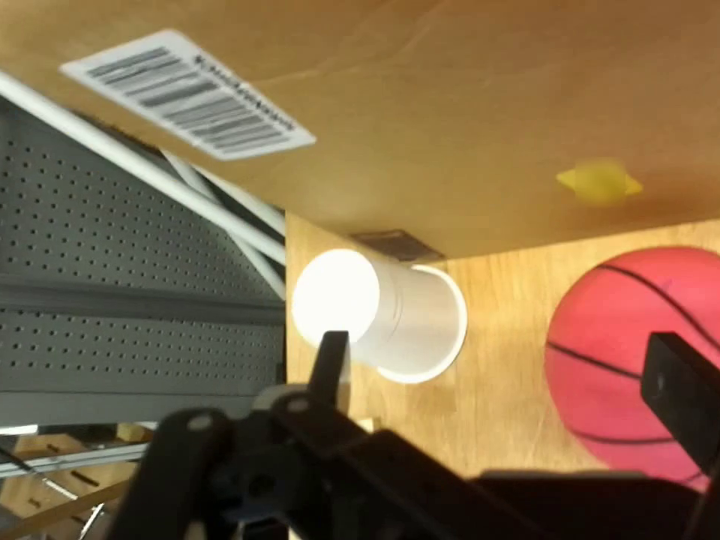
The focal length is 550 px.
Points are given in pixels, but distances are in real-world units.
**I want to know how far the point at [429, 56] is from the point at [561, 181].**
~11.9 cm

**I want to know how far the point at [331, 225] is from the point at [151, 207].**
~82.2 cm

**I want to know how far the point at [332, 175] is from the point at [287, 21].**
~10.7 cm

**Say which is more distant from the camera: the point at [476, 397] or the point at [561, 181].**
the point at [476, 397]

